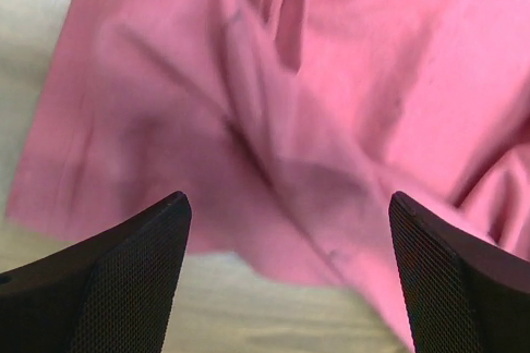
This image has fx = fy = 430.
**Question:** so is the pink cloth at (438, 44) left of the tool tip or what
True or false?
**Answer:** False.

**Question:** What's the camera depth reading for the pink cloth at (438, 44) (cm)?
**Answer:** 21.7 cm.

